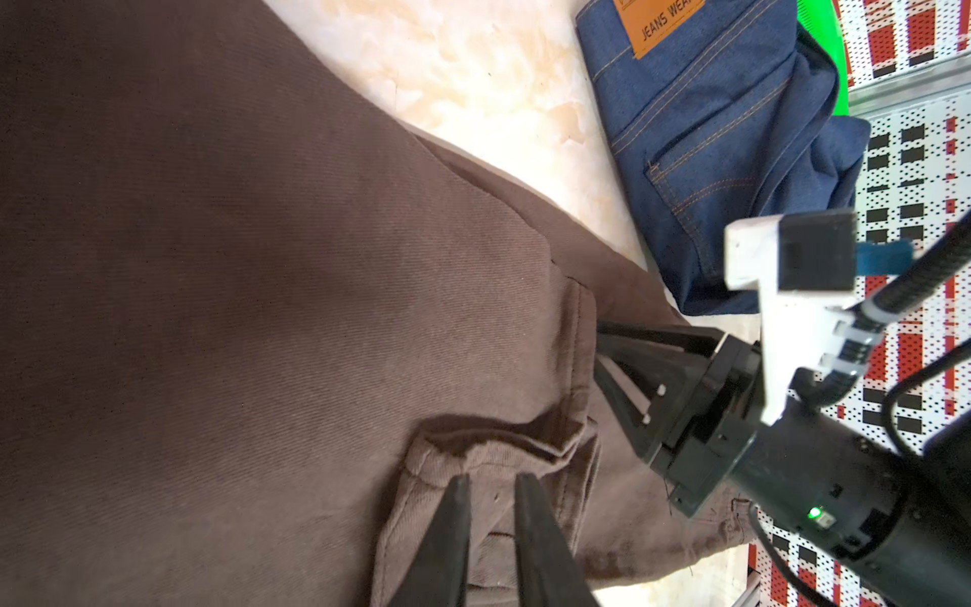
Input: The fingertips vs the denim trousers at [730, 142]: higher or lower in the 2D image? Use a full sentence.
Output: The fingertips are lower in the 2D image.
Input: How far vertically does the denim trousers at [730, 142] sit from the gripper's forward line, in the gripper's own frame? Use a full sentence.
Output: Looking through the wrist camera, the vertical separation between the gripper's forward line and the denim trousers at [730, 142] is 3 inches up.
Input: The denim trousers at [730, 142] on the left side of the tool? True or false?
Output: False.
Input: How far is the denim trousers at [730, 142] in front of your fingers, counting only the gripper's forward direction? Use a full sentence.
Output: Along the tool axis, the denim trousers at [730, 142] sit beyond the tool tip by 9 inches.
